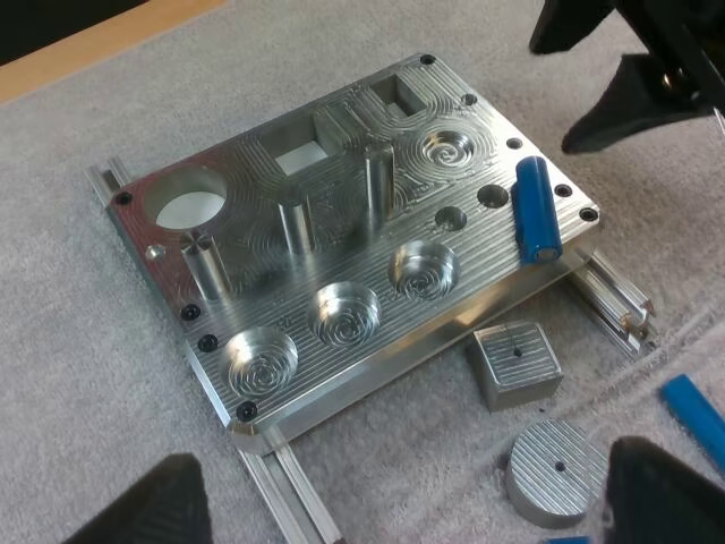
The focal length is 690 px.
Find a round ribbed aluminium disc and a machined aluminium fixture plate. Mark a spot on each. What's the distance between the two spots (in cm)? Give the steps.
Round ribbed aluminium disc: at (555, 467), depth ~ 35.4 cm
Machined aluminium fixture plate: at (358, 248), depth ~ 39.5 cm
Difference across the image ~ 15.3 cm
Depth difference = 39.5 - 35.4 = 4.1 cm
Distance = sqrt(difference across the image**2 + depth difference**2) = sqrt(15.3**2 + 4.1**2) = 15.8 cm
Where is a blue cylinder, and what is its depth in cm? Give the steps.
Position in the image: (535, 212)
Opposite edges: (514, 214), (554, 206)
Apparent size = sqrt((554 - 514)**2 + (214 - 206)**2) = 41 px
Physical size ~ 2.3 cm
Distance = focal length * physical size / apparent size = 690 * 2.3 / 41 = 38.7 cm
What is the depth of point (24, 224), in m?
0.483
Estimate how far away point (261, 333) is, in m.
0.367
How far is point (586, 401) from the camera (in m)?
0.401
